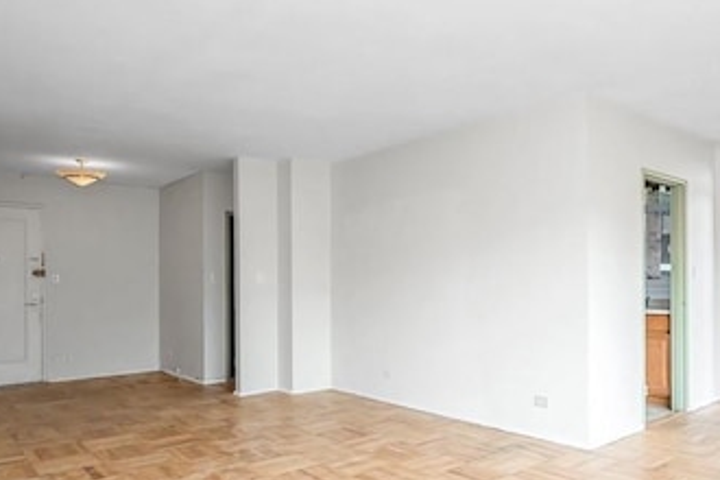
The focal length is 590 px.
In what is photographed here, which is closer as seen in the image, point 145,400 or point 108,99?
point 108,99

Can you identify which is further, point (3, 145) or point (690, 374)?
point (3, 145)

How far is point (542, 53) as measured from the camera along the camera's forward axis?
3.37 metres

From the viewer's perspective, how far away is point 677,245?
16.2ft

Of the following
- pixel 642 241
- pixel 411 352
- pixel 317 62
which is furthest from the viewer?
pixel 411 352

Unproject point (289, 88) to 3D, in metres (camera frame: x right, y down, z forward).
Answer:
(-0.44, -1.02, 4.26)

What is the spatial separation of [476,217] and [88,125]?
3322 millimetres

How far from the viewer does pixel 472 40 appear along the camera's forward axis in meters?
3.25

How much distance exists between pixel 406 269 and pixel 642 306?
2.16 m

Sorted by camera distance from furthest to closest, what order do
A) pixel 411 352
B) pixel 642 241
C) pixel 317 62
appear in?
pixel 411 352
pixel 642 241
pixel 317 62

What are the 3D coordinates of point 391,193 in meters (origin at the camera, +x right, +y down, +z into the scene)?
(0.35, -0.44, 5.83)

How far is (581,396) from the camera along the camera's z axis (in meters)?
3.85

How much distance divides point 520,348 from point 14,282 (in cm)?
617

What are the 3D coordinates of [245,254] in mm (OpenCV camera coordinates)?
(-1161, 181, 6506)

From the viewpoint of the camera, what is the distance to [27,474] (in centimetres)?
385

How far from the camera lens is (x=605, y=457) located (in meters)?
3.59

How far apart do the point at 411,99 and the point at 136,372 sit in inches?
232

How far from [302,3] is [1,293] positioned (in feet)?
20.4

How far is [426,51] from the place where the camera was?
11.3 feet

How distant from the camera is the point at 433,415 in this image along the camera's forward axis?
16.5 ft

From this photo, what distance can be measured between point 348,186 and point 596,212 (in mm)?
3071

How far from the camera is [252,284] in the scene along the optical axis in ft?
21.4
